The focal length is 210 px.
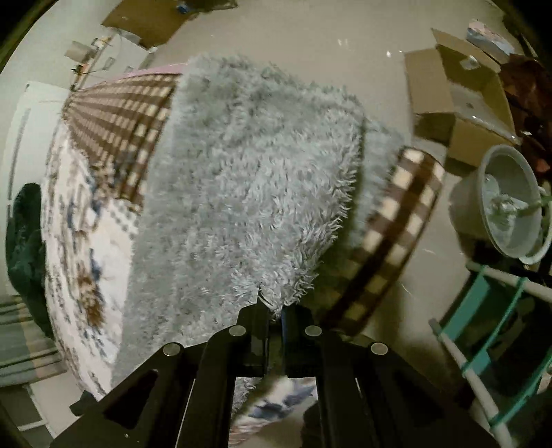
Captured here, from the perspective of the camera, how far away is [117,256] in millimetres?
290

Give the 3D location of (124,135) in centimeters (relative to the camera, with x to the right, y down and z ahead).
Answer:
(-26.9, -18.0, 28.5)

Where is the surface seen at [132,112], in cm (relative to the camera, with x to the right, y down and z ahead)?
(-25.7, -22.3, 27.9)

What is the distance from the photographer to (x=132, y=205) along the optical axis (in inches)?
10.61

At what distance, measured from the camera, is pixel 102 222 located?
0.310m

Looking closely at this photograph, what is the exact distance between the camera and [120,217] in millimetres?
283

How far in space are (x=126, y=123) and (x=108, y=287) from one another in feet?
1.032

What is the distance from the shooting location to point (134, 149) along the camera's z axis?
271 millimetres

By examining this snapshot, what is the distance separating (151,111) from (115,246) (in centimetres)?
23.5

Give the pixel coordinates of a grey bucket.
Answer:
[503,203]

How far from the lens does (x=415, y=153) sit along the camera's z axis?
0.165m

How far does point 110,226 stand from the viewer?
29.7 cm

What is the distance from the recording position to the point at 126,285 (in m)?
0.284

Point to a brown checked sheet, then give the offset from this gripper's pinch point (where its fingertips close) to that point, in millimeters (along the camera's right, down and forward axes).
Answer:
[117, 116], offset (-323, -279, 169)

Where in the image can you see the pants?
(248,172)
